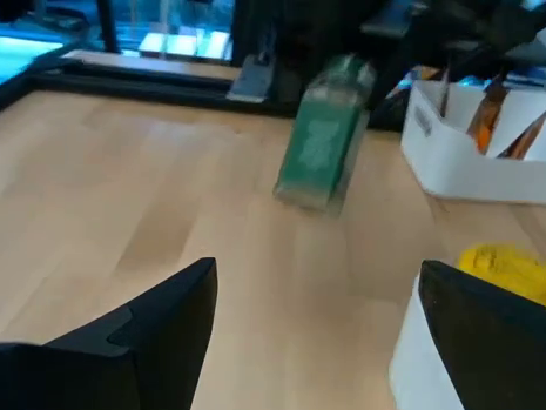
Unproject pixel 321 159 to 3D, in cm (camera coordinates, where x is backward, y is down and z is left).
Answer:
(-25.0, -3.0, -3.2)

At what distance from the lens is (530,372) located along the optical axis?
64mm

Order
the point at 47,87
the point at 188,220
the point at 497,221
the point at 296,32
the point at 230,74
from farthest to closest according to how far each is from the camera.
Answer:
the point at 230,74
the point at 47,87
the point at 296,32
the point at 497,221
the point at 188,220

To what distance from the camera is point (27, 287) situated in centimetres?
27.9

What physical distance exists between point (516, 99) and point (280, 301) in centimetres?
42.7

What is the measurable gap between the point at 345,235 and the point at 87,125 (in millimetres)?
348

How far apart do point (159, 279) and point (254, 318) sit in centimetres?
8.2

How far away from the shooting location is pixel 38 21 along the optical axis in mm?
2608

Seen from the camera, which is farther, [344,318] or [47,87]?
[47,87]

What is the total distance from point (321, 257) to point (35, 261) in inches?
9.12

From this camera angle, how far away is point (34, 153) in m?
0.417

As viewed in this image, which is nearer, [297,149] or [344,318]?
[297,149]

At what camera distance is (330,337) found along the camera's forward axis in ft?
0.882

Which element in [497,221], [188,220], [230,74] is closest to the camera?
[188,220]

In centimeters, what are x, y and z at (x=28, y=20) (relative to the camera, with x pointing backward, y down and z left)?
(-261.0, -126.5, 167.7)

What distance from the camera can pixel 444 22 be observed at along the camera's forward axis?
238mm

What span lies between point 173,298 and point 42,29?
3.302m

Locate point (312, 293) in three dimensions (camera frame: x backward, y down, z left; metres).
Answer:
(-0.299, 0.070, -0.032)

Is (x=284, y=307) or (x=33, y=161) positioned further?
(x=33, y=161)

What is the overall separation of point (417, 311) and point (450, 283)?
4.99 inches

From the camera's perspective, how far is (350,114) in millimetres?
253

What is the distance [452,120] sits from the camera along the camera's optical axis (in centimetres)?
46.3

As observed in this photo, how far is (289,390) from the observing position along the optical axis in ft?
0.775
